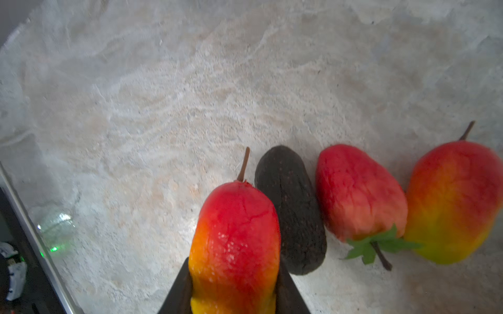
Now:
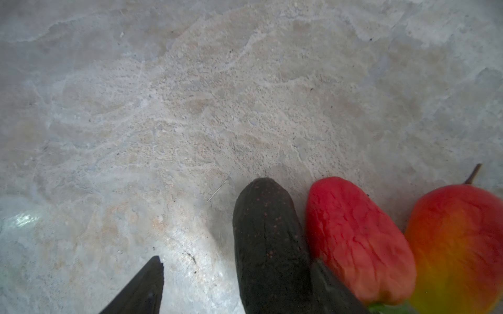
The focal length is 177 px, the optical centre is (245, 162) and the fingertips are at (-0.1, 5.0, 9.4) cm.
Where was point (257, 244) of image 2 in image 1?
[274, 191]
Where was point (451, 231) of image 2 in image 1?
[443, 179]
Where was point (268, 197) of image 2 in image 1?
[282, 156]
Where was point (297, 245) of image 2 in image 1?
[307, 192]
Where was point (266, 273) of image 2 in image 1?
[282, 211]
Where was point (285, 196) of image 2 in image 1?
[297, 157]
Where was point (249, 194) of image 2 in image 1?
[267, 157]
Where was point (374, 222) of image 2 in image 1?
[372, 173]
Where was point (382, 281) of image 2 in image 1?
[376, 215]
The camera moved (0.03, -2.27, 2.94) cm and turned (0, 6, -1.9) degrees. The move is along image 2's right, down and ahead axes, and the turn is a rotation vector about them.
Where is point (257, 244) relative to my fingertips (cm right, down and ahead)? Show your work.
Match in image 1: (274, 191)
Lens distortion: small
Corrected for the turn = (274, 191) rotated by (0, -6, 1.9) degrees = (254, 191)
Disparity in y = 191 - 244 = -53 px
Pixels from centre = 191 - 162 = 29 px
Depth = (focal length * move down - pixels from centre * move ahead) / disparity = (177 * (-2.27) - 29 * 2.94) / (-53) = (-401.79 - 85.26) / (-53) = -487.05 / (-53) = 9.2 cm
Right of the camera: about 0.6 cm
Down from the camera: about 4.0 cm
From the fingertips = (right, down, depth) - fingertips = (0.6, 4.0, 9.2) - (-0.1, 5.0, 9.4) = (0.7, -1.0, -0.2) cm
Between the fingers? maybe
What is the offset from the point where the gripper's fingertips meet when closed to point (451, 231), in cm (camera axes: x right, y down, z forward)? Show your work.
Match in image 1: (443, 179)
Lens distortion: small
Corrected for the turn = (443, 179) rotated by (0, -6, 1.9) degrees = (405, 183)
Disparity in y = 183 - 231 = -48 px
Pixels from centre = 183 - 162 = 21 px
Depth = (focal length * move down - pixels from centre * move ahead) / disparity = (177 * (-2.27) - 21 * 2.94) / (-48) = (-401.79 - 61.74) / (-48) = -463.53 / (-48) = 9.7 cm
Right of the camera: about 11.3 cm
Down from the camera: about 3.5 cm
From the fingertips = (right, down, depth) - fingertips = (11.3, 3.5, 9.7) - (-0.1, 5.0, 9.4) = (11.4, -1.5, 0.3) cm
Between the fingers? no
